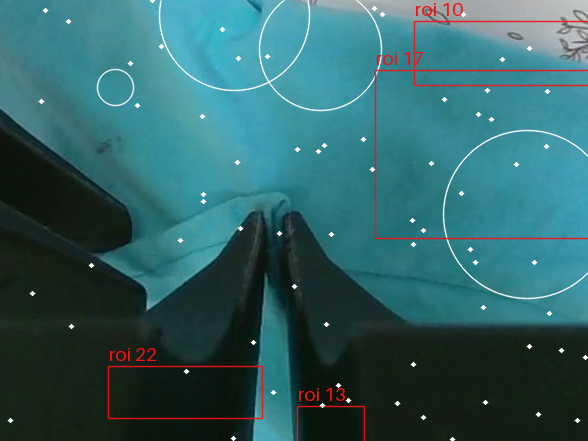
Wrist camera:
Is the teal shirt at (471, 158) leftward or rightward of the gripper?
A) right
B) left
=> A
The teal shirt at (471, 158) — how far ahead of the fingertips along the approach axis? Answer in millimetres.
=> 9mm
